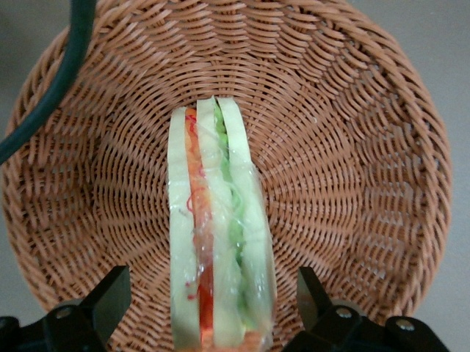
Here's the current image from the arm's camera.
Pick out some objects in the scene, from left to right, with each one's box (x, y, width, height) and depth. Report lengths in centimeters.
brown wicker basket: [3, 0, 448, 352], 21.5 cm
wrapped sandwich: [167, 98, 109, 253], 13.1 cm

